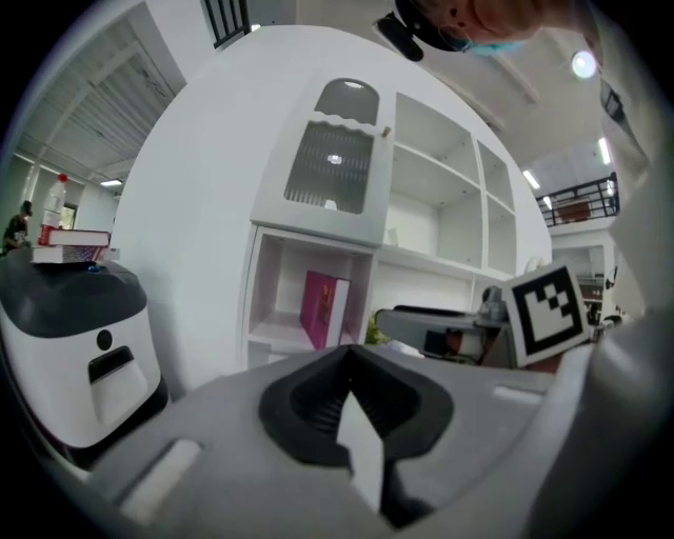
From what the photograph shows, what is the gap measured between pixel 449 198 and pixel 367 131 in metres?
0.45

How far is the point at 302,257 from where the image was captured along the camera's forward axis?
57.0cm

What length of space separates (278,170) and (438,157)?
0.83m

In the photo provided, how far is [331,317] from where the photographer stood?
0.917ft

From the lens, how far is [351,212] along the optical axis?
0.34 m

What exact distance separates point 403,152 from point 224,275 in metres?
0.73

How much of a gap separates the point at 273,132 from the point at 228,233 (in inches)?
18.81

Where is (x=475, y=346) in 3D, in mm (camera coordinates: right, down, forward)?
(106, 63, 96)

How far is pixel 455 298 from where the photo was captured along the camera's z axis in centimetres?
69.1

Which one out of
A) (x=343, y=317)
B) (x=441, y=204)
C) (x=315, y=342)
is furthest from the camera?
(x=441, y=204)

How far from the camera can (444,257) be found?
2.011 ft

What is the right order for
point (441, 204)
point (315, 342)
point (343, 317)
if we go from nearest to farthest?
point (343, 317) → point (315, 342) → point (441, 204)

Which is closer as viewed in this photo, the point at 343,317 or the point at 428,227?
the point at 343,317

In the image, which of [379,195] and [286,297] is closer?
[379,195]

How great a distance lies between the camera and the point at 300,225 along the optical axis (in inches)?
12.60

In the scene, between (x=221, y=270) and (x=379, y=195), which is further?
(x=221, y=270)

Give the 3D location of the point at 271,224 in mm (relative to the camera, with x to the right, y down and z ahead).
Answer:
(-149, -91, 316)

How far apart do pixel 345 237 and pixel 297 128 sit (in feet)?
1.02

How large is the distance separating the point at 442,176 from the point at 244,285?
676 millimetres

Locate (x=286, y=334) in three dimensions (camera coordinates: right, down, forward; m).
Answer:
(-0.136, 0.167, 0.368)

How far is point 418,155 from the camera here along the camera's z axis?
39.3 cm

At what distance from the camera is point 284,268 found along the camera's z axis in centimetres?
56.1

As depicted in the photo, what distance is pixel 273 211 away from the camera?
1.018 feet
